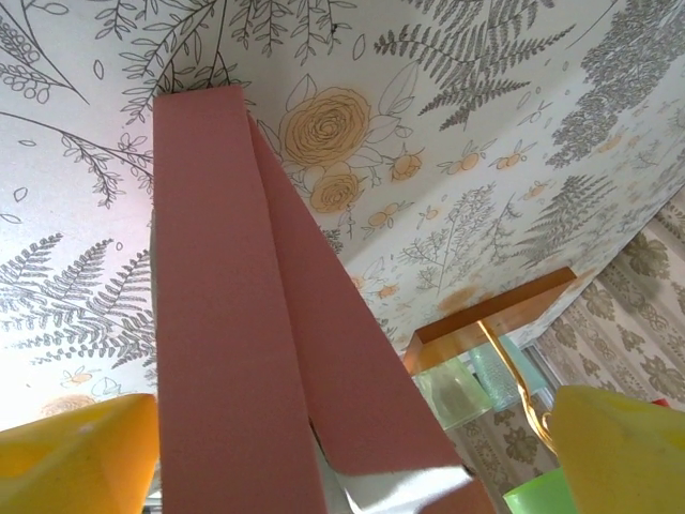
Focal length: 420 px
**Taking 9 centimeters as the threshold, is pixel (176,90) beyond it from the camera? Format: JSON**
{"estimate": true}

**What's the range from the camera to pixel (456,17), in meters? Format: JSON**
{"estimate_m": 0.156}

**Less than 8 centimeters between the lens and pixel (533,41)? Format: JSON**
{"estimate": false}

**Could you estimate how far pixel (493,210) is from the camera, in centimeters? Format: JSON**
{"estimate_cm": 29.9}

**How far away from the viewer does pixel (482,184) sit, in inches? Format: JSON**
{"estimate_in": 10.3}

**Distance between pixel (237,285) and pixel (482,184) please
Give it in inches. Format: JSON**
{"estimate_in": 8.2}

